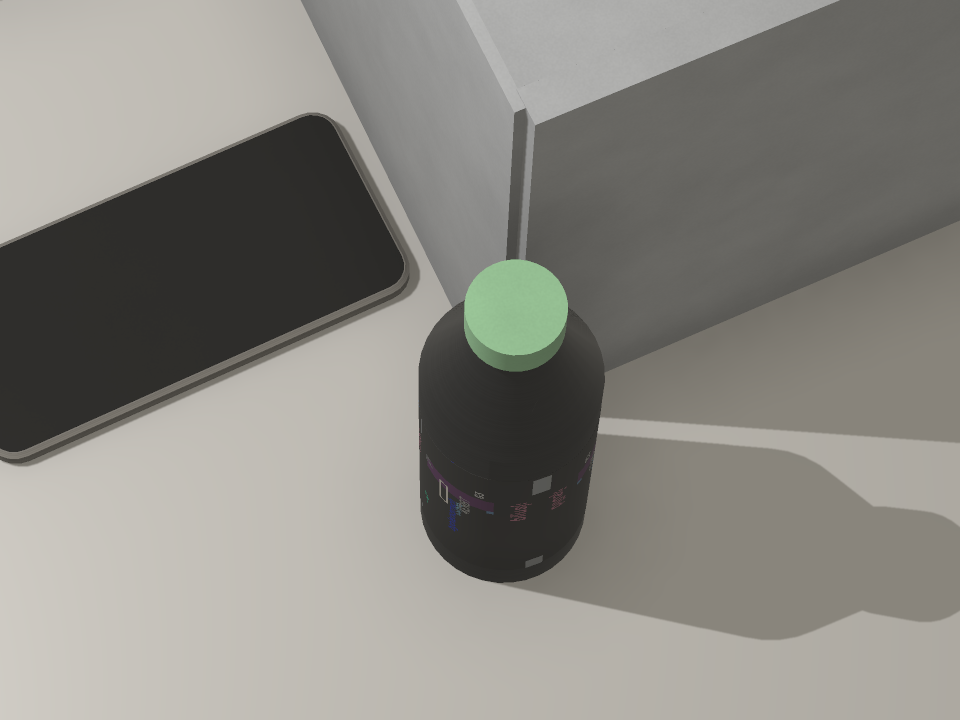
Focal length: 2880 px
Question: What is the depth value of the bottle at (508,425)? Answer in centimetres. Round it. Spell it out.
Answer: eighty-six centimetres

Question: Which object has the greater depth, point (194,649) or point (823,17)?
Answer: point (194,649)

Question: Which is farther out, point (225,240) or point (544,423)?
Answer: point (225,240)

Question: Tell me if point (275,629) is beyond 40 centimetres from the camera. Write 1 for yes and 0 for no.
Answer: 1

